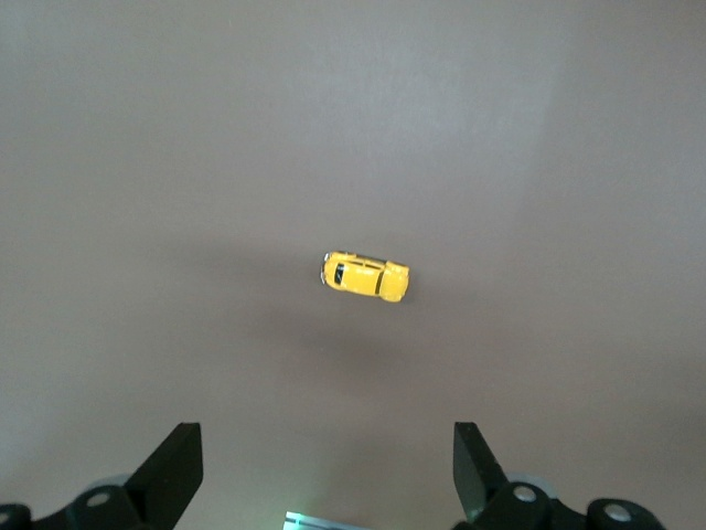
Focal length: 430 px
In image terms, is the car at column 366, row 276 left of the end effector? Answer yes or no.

No

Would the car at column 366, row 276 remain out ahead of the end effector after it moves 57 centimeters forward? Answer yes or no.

No

